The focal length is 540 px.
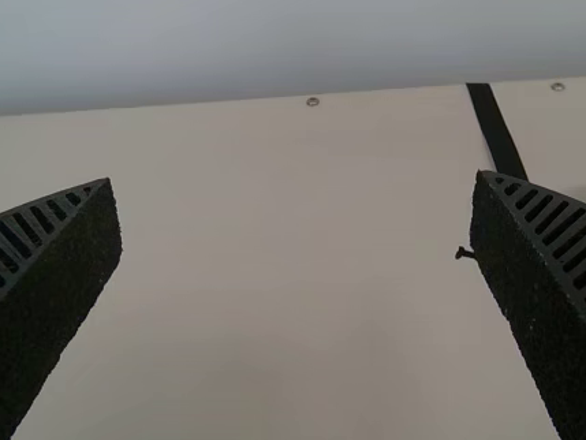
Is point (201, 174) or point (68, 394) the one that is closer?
point (68, 394)

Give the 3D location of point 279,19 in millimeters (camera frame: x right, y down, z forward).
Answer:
(-15, -225, 595)

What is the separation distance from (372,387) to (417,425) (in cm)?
3.3

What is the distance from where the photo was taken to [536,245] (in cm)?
9.0

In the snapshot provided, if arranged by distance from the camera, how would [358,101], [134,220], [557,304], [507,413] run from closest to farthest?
[557,304] → [507,413] → [134,220] → [358,101]

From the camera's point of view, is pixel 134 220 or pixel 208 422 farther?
pixel 134 220

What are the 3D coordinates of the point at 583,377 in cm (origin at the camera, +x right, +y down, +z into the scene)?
(4.2, 2.3, 7.5)

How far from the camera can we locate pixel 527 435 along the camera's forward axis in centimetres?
27.4

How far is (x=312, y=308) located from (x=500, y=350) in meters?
0.121

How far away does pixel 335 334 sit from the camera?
0.341 m

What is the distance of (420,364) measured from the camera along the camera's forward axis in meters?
0.315

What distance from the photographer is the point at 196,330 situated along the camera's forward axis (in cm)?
36.1

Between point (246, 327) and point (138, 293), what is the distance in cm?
9.0

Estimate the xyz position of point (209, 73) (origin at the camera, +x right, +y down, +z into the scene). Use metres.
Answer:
(-0.099, -0.175, 0.640)

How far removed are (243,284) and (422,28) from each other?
373 mm

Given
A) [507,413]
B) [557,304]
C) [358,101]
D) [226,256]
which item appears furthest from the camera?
[358,101]

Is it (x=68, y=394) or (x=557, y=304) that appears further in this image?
(x=68, y=394)

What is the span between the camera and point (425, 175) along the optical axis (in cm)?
45.0

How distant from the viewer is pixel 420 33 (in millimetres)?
586

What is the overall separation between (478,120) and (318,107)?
0.542ft

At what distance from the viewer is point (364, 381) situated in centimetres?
31.3

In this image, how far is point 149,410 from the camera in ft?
1.052

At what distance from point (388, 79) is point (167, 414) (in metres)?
0.449
